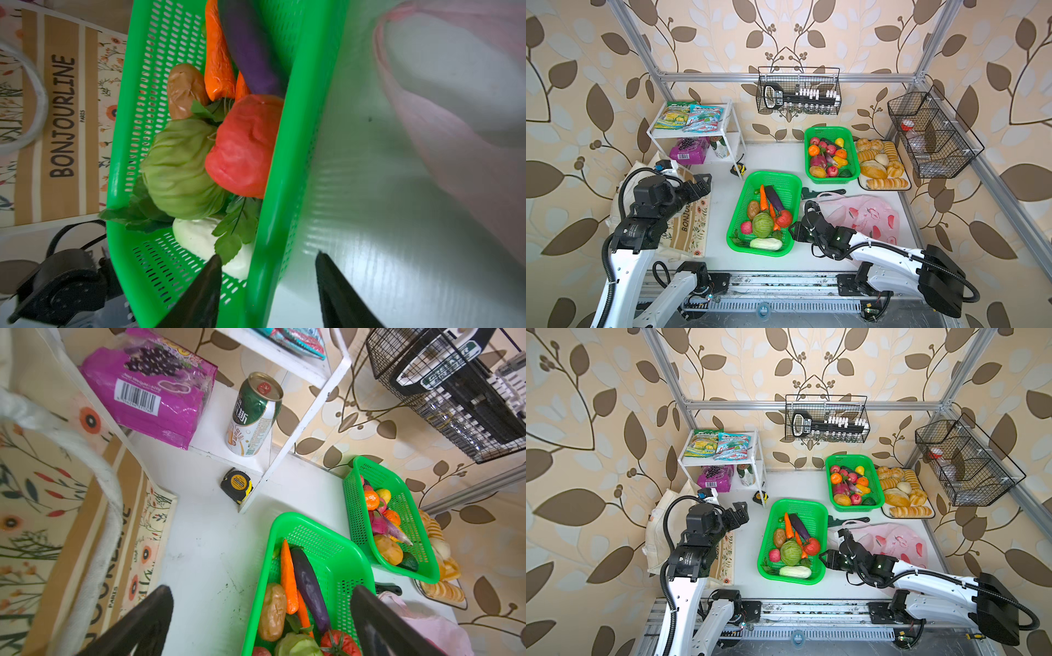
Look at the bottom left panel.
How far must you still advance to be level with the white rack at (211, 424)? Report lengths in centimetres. approx. 29.7 centimetres
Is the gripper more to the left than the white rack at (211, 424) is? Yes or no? no
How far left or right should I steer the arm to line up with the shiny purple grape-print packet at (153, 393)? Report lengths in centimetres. left: 13.1 centimetres
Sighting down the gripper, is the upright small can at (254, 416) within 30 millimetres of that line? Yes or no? no
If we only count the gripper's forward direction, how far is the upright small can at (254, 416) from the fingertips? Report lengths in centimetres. approx. 21.6 centimetres
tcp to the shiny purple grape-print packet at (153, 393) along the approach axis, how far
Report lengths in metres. approx. 0.193 metres
